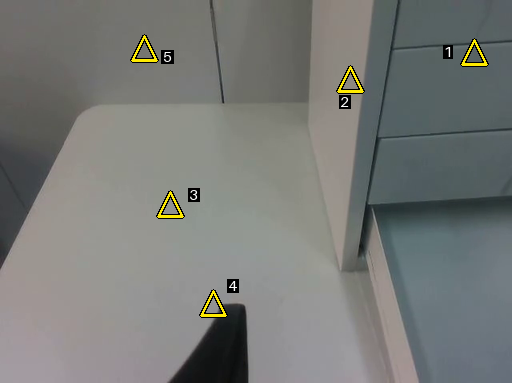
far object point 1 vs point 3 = point 3
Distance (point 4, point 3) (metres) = 0.16
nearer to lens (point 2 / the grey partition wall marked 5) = point 2
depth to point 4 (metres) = 0.49
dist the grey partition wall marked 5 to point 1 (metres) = 0.47
